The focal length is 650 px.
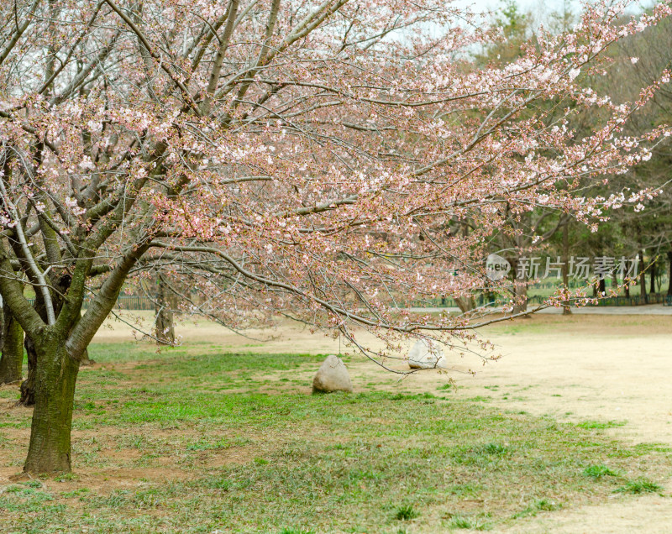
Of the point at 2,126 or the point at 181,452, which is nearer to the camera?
the point at 2,126

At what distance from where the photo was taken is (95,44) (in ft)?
31.6

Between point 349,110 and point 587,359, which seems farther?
point 587,359

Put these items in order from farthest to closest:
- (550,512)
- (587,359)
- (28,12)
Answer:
(587,359) > (28,12) > (550,512)

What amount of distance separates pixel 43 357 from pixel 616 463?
6219 mm

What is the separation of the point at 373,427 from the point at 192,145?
569 cm

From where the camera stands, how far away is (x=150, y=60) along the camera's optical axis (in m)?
7.38

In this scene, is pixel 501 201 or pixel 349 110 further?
pixel 349 110

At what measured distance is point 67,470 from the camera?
6.92 meters

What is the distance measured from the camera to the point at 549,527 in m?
5.06

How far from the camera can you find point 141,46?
301 inches

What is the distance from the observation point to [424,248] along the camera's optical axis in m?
11.0

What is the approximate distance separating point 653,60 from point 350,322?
22845mm

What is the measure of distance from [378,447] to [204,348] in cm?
1799

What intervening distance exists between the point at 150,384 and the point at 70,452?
26.2ft

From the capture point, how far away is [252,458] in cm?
797

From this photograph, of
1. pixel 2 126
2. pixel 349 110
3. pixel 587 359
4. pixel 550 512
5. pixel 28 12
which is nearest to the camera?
pixel 550 512

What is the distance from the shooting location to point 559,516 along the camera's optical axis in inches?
211

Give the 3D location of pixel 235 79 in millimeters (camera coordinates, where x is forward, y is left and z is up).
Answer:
(6785, 1048, 1960)

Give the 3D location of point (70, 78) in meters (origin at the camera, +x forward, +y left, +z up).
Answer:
(12.14, 4.95, 3.52)

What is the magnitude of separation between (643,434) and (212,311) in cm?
732

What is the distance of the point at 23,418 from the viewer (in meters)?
10.6

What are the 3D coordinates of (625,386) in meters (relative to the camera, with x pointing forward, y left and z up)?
(12.41, -5.52, -2.29)
